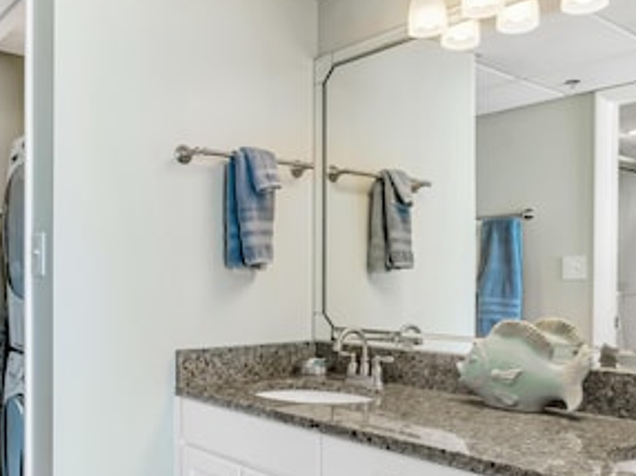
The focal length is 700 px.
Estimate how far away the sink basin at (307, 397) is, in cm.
218.4
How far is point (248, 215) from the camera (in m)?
2.23
